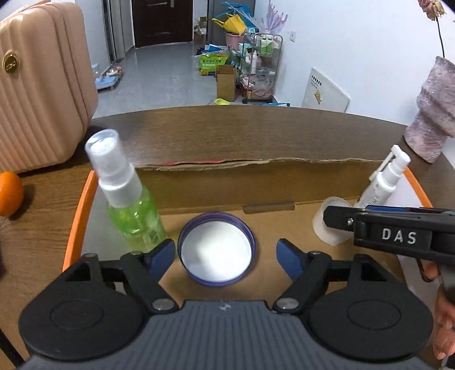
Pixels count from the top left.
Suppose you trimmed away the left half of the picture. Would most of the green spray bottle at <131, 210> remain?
no
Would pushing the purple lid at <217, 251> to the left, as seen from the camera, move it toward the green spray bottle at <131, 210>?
yes
